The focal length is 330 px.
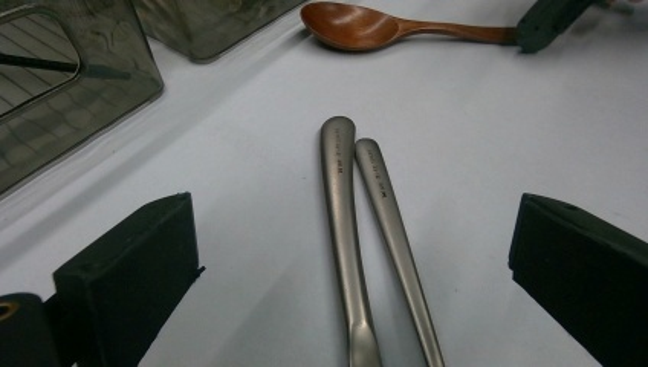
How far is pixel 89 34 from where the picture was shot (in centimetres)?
13.9

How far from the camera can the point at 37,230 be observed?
135mm

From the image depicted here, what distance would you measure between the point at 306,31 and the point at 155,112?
0.118 meters

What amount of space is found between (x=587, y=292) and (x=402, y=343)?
2.64 inches

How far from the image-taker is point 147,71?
0.560ft

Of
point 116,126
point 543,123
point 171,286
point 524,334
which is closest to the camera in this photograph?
point 171,286

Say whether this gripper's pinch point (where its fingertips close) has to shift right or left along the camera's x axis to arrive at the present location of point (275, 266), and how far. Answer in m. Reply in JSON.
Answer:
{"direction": "left", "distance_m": 0.029}

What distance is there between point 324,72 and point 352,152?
2.74 inches

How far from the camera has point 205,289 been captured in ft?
0.411

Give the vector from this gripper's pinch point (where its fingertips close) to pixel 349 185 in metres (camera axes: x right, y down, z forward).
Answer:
(0.002, -0.007, 0.037)

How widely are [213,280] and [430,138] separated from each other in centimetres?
12.9

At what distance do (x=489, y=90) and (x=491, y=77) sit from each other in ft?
0.050

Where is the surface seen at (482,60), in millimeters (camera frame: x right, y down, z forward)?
(108, -84, 225)

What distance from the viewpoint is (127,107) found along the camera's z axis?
0.172m

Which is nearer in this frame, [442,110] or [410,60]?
[442,110]

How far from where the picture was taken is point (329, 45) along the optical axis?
0.225m

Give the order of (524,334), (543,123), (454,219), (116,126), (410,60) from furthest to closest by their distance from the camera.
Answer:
(410,60)
(543,123)
(116,126)
(454,219)
(524,334)

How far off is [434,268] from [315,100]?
111mm

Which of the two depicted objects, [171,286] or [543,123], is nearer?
[171,286]

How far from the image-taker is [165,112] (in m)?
0.178

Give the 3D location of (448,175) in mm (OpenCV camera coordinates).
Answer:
(62, -4, 165)

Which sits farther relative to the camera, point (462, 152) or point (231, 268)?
point (462, 152)

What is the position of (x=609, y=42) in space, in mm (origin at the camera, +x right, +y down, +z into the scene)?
(216, -108, 250)

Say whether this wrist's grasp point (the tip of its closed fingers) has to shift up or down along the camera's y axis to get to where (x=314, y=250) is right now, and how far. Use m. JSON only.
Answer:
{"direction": "down", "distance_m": 0.020}

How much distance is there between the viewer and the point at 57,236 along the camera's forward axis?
134 mm

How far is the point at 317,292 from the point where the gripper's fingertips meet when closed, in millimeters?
39

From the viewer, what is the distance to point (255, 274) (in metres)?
0.130
